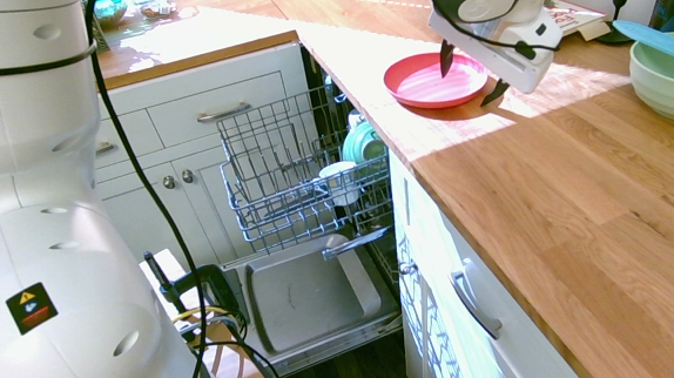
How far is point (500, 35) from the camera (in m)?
0.627
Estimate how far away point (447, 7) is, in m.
0.536
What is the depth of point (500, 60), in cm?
68.9
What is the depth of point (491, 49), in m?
0.687
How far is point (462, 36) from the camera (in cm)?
70.9
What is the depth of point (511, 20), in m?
0.603
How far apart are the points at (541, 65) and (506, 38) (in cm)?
6.6
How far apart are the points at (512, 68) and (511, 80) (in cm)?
2.3
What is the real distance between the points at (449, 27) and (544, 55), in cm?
16.2
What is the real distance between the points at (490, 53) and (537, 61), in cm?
8.6
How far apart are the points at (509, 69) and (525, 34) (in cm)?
8.1
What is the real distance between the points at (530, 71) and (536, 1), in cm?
11.0
